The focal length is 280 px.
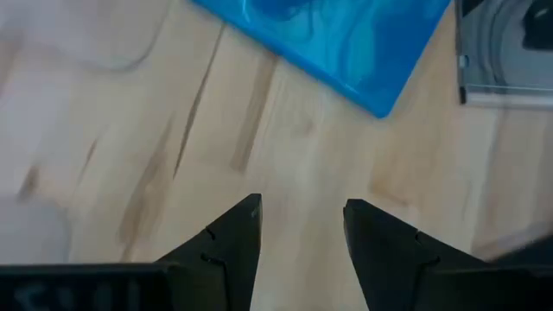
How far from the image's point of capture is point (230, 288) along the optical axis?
6.3cm

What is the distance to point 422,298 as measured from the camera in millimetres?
58

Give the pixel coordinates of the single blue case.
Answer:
[346, 43]

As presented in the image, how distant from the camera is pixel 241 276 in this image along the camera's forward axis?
72 millimetres

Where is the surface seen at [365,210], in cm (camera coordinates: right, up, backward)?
(2.8, -1.7, -8.9)

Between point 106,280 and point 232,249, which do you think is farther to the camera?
point 232,249

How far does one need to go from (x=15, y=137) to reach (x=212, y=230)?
230mm

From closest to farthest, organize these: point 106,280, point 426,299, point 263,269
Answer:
point 106,280
point 426,299
point 263,269

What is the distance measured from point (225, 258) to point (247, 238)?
0.017 meters

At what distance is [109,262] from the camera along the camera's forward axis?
206 mm

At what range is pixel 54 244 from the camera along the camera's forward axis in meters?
0.202

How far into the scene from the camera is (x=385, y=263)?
0.238 feet

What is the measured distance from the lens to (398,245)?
6.7cm

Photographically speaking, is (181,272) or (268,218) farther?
(268,218)

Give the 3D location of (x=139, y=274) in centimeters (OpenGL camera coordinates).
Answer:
(-1.7, -1.4, -3.4)

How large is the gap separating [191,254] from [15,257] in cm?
21.8

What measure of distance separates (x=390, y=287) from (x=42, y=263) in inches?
9.32

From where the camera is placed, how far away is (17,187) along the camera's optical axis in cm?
20.4
